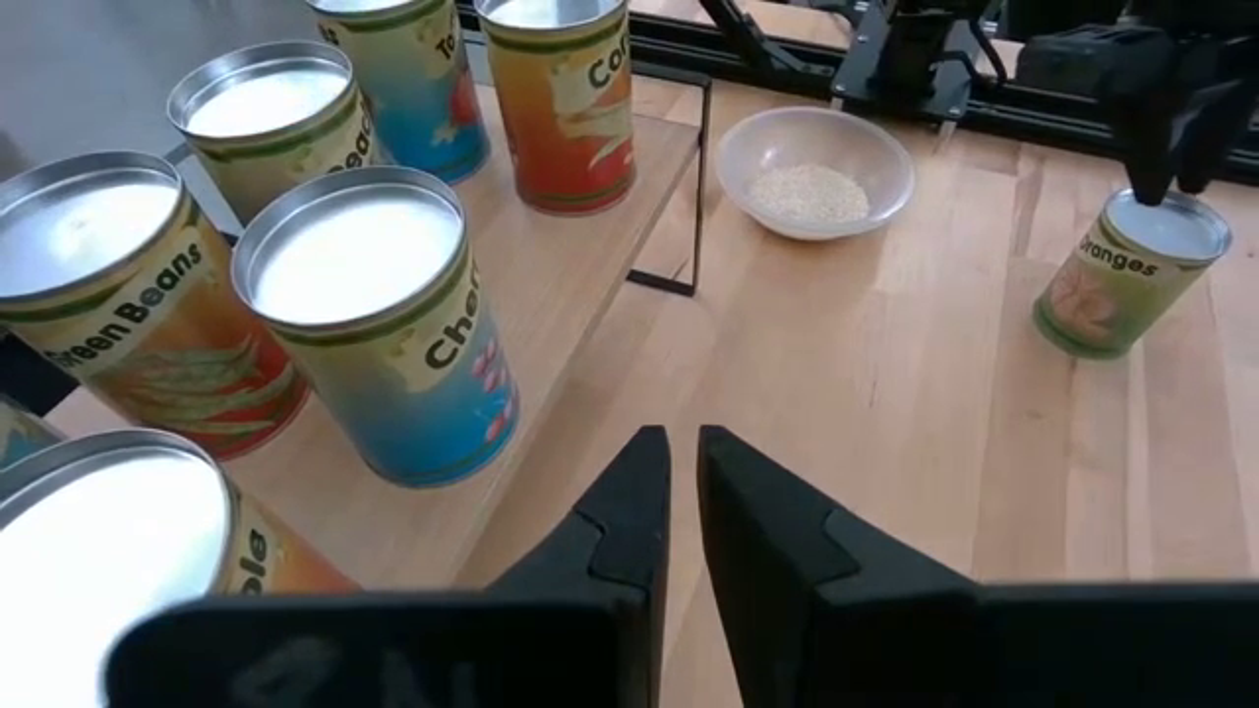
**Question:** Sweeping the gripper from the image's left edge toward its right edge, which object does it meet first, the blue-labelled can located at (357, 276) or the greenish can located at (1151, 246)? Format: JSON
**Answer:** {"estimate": "the blue-labelled can"}

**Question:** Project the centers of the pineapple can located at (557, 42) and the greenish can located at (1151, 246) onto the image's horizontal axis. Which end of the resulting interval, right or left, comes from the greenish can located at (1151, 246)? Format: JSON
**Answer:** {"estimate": "right"}

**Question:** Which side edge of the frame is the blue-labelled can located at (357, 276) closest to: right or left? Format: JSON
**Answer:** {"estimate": "left"}

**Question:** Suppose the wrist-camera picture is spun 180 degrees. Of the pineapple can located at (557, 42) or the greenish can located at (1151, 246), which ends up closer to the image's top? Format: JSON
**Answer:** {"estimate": "the greenish can"}

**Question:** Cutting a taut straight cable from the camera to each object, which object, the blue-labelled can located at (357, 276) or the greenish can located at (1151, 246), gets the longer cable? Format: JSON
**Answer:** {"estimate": "the greenish can"}

